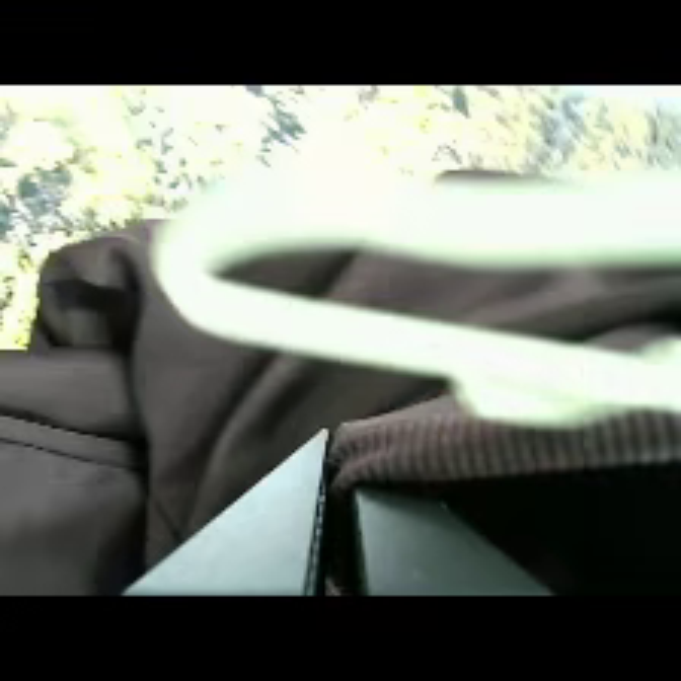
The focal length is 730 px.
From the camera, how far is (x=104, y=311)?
27.1cm
